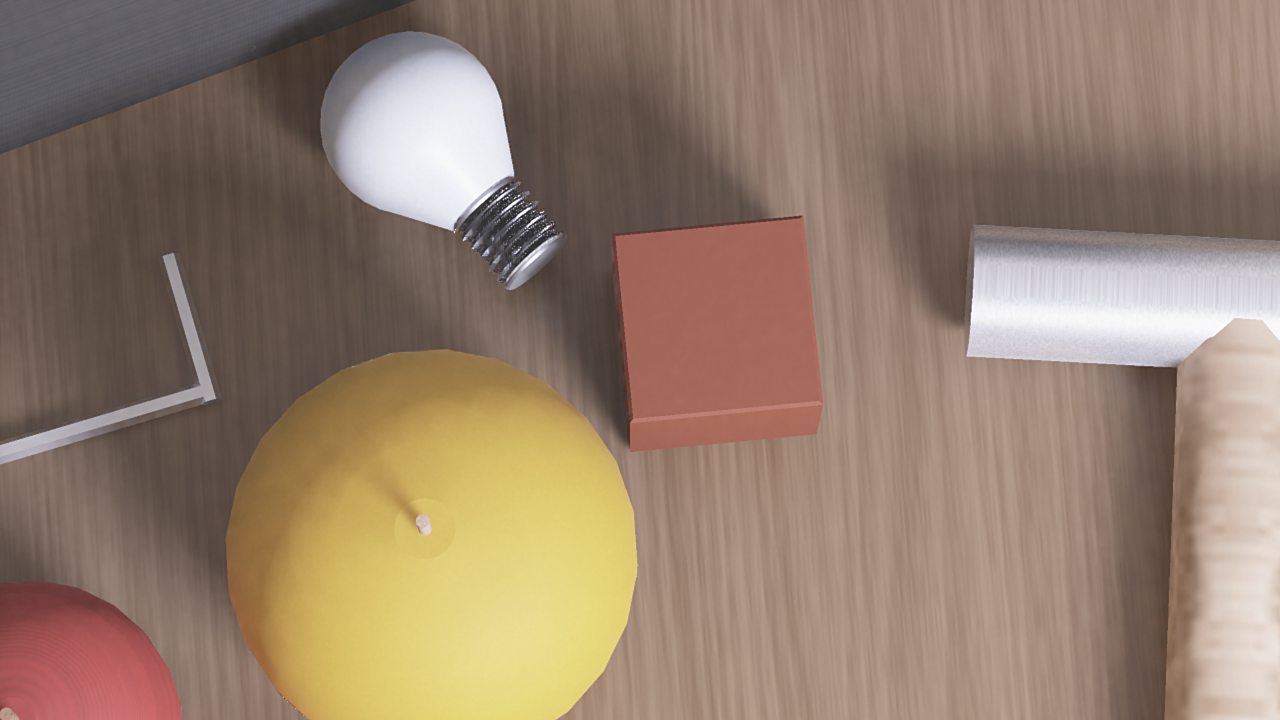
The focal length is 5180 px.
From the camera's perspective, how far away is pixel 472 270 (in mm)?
1059

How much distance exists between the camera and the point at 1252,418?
40.49 inches

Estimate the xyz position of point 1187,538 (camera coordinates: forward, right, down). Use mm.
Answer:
(1029, 109, 36)

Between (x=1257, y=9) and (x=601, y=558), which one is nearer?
(x=601, y=558)

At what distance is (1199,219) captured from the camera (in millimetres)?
1061

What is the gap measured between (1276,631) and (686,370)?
12.8 centimetres

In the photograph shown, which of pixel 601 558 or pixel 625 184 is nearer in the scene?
pixel 601 558

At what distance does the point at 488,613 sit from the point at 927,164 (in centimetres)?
15.2

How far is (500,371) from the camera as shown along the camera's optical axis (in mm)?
1001

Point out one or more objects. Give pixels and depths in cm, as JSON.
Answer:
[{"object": "cube", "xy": [716, 333], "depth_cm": 101.8}]

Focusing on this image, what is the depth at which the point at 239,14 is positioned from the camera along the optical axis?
3.371ft

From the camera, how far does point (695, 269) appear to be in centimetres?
102.1

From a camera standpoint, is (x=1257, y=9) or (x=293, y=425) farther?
(x=1257, y=9)

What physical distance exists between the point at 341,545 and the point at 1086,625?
0.537ft

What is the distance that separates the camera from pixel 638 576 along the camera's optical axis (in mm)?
1048

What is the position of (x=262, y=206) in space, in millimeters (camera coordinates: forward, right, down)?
(1062, -77, -31)

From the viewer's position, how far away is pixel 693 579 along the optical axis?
104.8 centimetres

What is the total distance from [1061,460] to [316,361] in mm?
153
